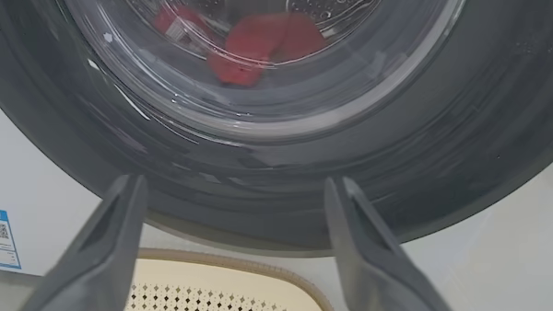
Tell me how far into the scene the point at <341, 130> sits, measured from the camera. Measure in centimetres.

38.2

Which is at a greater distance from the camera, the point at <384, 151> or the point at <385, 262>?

point at <384, 151>

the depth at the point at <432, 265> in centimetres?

51.7

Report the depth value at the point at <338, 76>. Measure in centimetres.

40.1

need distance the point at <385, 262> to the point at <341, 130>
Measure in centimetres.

30.8

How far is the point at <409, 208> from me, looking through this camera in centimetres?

34.5

